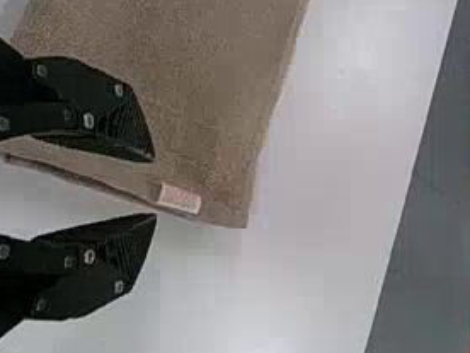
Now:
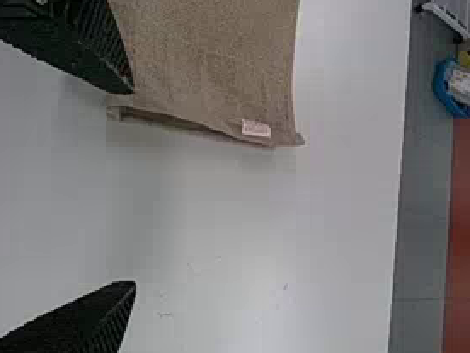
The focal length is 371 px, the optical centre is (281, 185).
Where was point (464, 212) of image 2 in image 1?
out of view
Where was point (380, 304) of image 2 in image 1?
out of view
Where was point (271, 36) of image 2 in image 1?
[239, 93]
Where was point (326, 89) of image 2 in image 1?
[301, 161]
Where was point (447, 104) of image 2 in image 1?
out of view
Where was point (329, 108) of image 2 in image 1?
[301, 183]
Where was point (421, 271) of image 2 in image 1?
out of view
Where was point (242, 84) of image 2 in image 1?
[185, 143]
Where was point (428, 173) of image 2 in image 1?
[462, 250]
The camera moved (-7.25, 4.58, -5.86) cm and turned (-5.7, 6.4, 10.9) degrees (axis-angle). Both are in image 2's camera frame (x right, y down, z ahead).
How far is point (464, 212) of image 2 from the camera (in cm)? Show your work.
In image 1: out of view, so can't triangulate
Depth by eye ≈ 213.7 cm
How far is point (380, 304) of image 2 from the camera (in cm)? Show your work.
In image 1: out of view, so can't triangulate
Depth by eye ≈ 41.4 cm
